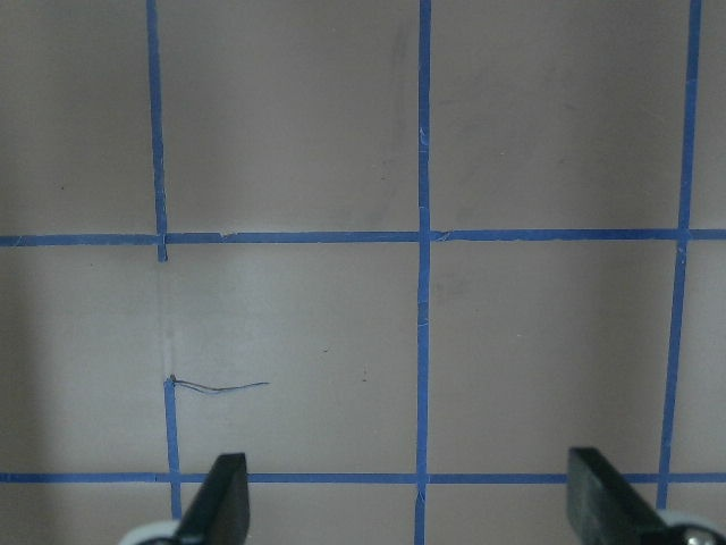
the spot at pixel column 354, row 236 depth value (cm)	49.1
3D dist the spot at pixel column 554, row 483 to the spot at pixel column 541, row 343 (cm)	14.2
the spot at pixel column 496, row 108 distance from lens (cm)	47.3
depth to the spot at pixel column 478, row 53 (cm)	46.7
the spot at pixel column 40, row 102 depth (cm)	48.1
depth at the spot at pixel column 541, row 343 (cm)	50.1
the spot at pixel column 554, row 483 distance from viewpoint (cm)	51.9
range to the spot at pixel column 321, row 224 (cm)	49.0
